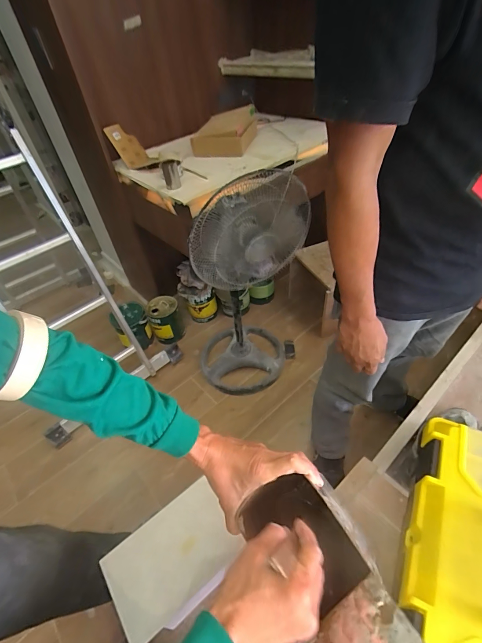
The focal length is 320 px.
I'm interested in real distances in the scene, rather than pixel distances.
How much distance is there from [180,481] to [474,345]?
3.745 feet

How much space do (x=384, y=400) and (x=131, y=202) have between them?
1.32 metres

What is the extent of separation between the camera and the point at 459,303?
2.064ft

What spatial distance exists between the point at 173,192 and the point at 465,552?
114.7 centimetres

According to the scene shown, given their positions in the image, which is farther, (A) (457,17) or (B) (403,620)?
(A) (457,17)

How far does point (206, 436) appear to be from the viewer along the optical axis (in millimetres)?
428

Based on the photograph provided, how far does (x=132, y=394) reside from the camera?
0.39 meters

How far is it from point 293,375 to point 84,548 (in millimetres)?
968

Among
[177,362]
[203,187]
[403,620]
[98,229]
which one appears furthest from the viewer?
[98,229]

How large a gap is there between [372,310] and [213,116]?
3.803 ft

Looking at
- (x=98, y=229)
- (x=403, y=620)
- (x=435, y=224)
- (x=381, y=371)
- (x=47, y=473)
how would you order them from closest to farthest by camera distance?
(x=403, y=620) < (x=435, y=224) < (x=381, y=371) < (x=47, y=473) < (x=98, y=229)

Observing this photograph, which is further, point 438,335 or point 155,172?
point 155,172

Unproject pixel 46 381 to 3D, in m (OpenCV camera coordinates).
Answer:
(-0.210, 0.064, 0.351)

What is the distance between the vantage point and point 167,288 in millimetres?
1841

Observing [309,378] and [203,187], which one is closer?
[203,187]

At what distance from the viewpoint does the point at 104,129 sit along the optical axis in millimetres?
1223

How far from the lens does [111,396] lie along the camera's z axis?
0.38 metres

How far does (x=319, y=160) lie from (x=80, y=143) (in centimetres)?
104.3

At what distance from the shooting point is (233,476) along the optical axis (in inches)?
15.94

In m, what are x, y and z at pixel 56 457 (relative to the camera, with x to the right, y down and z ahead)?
(-0.763, 0.564, 1.344)

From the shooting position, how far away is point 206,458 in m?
0.41

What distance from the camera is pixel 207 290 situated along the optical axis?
168.9cm

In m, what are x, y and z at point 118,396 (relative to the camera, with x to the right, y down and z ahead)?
(-0.144, 0.089, 0.382)
